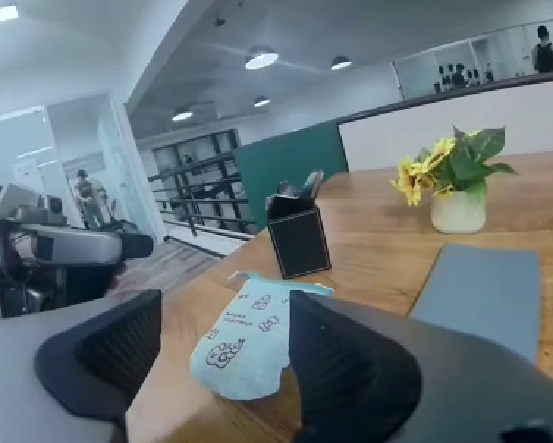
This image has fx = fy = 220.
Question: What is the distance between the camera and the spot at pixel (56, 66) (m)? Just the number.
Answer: 1.40

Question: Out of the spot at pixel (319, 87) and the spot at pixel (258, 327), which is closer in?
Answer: spot at pixel (258, 327)

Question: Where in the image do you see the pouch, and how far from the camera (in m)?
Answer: (251, 342), 0.23 m

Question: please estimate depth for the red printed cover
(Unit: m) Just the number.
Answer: No red printed cover visible

